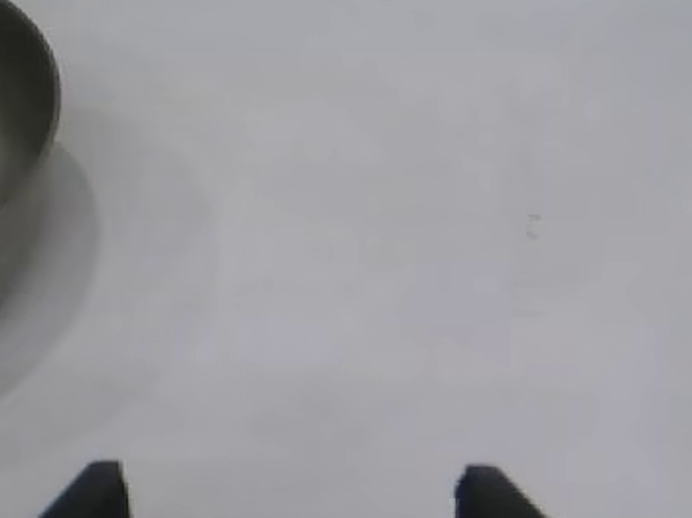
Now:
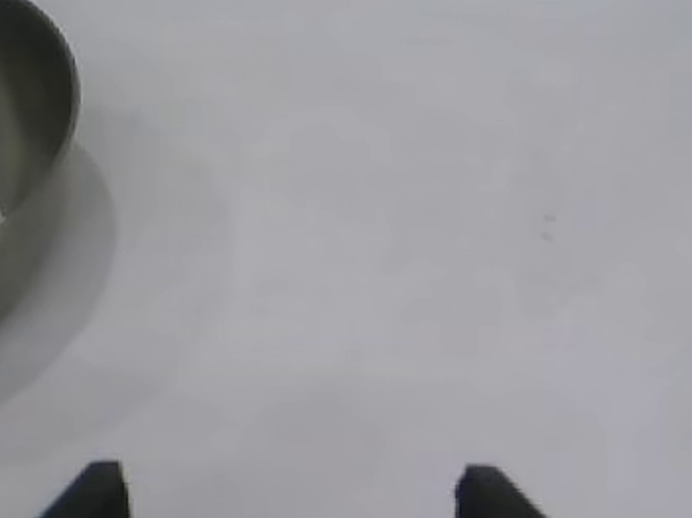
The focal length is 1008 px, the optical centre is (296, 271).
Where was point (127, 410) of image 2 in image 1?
[114, 412]
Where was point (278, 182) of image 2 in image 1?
[264, 181]
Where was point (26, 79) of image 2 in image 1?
[8, 80]
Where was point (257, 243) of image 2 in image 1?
[243, 242]
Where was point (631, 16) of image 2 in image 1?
[614, 12]
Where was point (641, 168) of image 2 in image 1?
[625, 164]
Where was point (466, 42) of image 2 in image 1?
[449, 39]
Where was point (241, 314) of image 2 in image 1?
[228, 314]
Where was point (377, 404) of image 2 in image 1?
[365, 403]
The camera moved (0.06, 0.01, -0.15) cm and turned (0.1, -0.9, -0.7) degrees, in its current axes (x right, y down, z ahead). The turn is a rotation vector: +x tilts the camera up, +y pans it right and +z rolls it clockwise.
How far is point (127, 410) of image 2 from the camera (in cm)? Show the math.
Same point in image 1: (114, 412)
Lens distortion: small
With the camera's turn undone = (114, 412) rotated by (-0.1, 0.9, 0.7) degrees = (129, 411)
Parallax in x = 129 - 127 = 2 px, too small to triangulate
Depth ≈ 38.4 cm
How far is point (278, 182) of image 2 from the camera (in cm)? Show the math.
Same point in image 1: (264, 181)
Lens distortion: small
With the camera's turn undone = (264, 181) rotated by (-0.1, 0.9, 0.7) degrees = (281, 183)
Parallax in x = 281 - 278 = 3 px, too small to triangulate
Depth ≈ 46.4 cm
